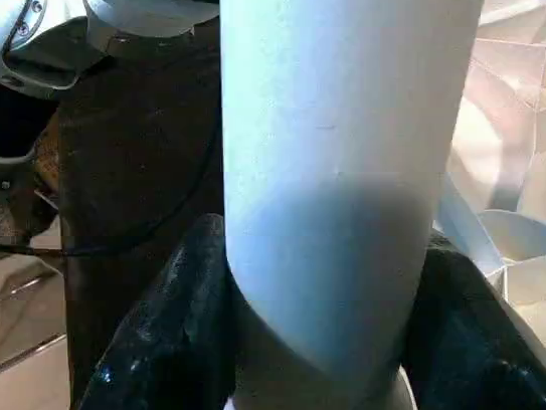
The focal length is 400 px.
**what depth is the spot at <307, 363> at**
0.073 m

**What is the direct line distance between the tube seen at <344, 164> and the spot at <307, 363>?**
0.039 m

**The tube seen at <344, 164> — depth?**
0.059 m

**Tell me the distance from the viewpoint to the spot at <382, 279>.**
0.068 m

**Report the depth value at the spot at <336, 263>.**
0.065 m

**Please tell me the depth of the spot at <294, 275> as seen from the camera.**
0.067 m

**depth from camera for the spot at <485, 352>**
0.061 m

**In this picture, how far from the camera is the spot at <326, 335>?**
0.070 m

